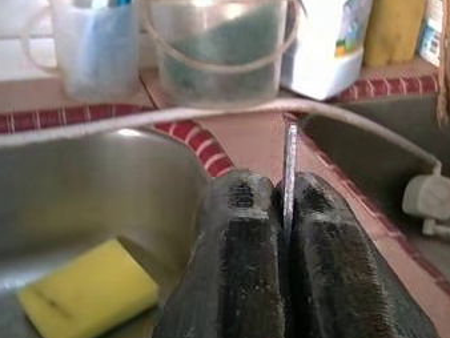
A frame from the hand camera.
- distance camera to the sponge at (101, 289): 431 millimetres
- gripper opening for the sponge at (101, 289): 91 millimetres
